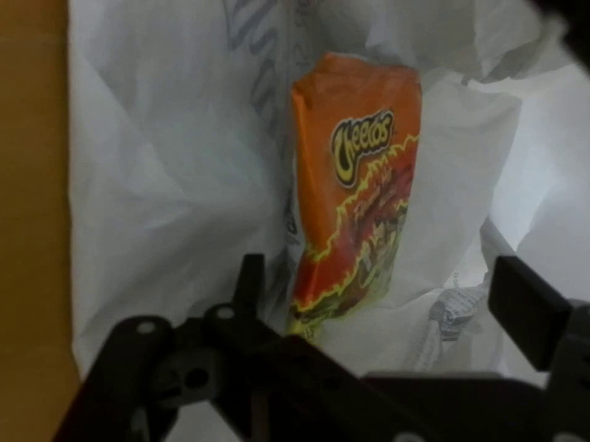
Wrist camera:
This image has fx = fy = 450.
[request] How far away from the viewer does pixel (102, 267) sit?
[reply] 4.7 inches
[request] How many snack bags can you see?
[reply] Just one.
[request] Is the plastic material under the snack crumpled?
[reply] Yes, it is.
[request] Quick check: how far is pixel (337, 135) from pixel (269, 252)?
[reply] 2.0 inches
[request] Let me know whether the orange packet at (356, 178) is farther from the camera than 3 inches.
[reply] yes
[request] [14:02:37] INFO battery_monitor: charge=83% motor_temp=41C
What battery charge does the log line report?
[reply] The log reports a battery charge of 83%.
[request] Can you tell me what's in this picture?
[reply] An orange and red bag of Cheetos lies on crumpled white plastic, with dark gripper parts at the bottom of the view.
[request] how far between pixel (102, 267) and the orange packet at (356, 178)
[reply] 4.1 inches
